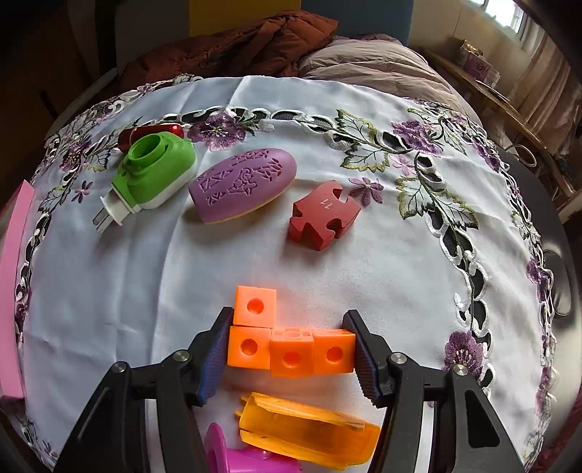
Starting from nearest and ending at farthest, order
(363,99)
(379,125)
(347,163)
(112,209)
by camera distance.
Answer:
(112,209), (347,163), (379,125), (363,99)

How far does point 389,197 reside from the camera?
15.8 centimetres

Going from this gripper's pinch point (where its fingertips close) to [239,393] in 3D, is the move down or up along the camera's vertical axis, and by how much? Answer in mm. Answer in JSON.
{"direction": "down", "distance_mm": 38}

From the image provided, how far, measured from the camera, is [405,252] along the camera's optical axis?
141 millimetres

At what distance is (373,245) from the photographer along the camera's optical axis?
0.467 ft

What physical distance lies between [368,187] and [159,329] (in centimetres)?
17.1

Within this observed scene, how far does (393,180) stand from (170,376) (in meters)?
0.195

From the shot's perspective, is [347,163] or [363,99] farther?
[363,99]

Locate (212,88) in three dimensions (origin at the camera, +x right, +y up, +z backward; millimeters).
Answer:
(-99, 212, -216)

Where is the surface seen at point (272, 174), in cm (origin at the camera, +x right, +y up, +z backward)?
(-1.0, 5.0, -13.3)

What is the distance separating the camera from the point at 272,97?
208 mm

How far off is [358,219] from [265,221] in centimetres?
6.4

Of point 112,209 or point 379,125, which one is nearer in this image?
point 112,209

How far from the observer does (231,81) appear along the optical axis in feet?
0.734

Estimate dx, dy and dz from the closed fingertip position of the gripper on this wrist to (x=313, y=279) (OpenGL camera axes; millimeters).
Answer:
(13, 22, -2)

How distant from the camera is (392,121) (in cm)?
20.2

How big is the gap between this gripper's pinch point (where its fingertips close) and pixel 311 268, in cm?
3.1

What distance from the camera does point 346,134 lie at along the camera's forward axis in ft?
0.608

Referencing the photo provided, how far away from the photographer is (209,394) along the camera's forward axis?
68 mm

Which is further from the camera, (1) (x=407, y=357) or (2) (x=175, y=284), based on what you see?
(2) (x=175, y=284)

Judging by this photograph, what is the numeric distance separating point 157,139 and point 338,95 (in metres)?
0.212

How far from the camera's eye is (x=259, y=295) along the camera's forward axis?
10.7 centimetres

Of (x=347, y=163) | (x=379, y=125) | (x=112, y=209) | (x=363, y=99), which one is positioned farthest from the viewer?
(x=363, y=99)

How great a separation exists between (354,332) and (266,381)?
0.175ft

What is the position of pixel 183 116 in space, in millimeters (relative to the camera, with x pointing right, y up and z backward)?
(-114, 149, -189)

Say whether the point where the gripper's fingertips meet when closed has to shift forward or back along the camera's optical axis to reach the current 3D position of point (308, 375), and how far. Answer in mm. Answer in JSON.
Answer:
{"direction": "back", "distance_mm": 39}

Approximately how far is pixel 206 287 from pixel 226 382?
0.056 meters
